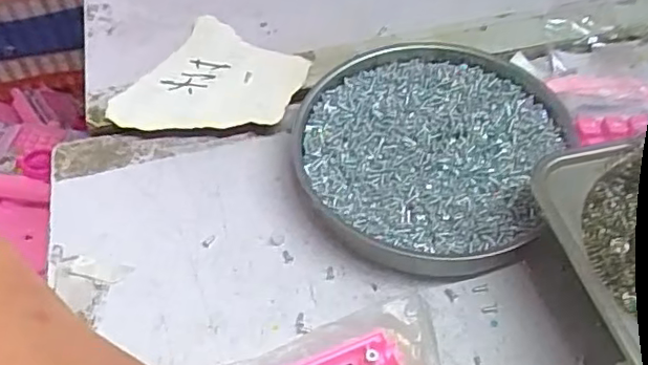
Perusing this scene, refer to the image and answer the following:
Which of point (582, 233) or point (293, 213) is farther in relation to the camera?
point (293, 213)

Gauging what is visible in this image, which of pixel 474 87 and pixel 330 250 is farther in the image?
pixel 474 87

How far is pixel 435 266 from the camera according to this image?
0.291 meters

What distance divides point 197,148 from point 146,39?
90mm

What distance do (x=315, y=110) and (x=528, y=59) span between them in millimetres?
139

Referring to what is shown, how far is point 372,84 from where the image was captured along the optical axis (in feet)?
1.152

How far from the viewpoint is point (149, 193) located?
0.330 metres

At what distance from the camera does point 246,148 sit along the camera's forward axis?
1.139 ft

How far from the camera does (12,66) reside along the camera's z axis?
1.228 metres

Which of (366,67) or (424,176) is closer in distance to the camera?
(424,176)

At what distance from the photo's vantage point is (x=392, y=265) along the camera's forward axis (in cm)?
29.3

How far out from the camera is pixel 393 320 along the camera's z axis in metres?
0.245

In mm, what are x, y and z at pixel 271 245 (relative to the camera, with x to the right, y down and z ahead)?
(-26, 31, 308)

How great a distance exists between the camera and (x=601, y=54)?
1.241ft

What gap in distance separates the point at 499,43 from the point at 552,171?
0.135m

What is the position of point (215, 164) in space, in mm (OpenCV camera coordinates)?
(-58, -10, 342)

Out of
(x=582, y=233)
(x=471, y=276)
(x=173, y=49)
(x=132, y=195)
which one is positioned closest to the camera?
(x=582, y=233)

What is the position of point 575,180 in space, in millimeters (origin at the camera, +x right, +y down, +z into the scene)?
(108, -1, 275)

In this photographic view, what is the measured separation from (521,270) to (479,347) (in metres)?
0.044

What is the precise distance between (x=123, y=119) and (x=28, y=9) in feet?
3.064

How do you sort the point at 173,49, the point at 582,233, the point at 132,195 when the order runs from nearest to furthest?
the point at 582,233 < the point at 132,195 < the point at 173,49

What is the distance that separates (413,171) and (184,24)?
0.589ft

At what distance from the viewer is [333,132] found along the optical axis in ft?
1.087
